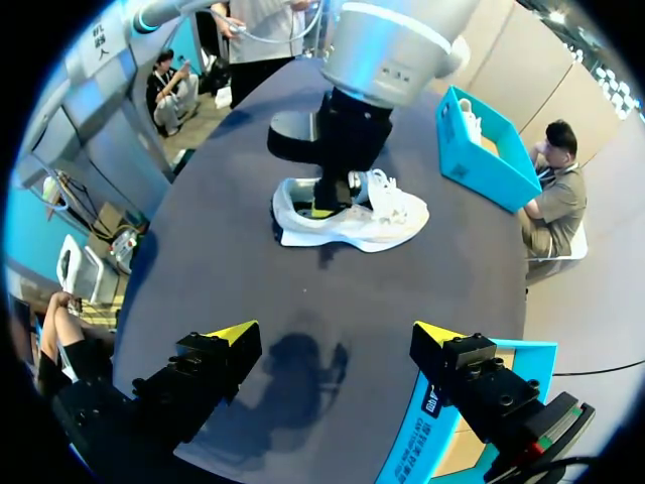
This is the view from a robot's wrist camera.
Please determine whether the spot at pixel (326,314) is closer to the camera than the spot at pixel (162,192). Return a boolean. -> True
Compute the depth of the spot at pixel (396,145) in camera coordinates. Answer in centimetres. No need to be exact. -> 51 cm
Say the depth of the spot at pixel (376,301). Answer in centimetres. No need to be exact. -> 36 cm
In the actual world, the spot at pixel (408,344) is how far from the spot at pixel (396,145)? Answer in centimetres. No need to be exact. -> 48 cm
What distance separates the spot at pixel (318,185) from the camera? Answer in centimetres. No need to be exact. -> 28 cm
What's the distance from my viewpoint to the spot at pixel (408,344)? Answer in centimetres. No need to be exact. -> 34 cm
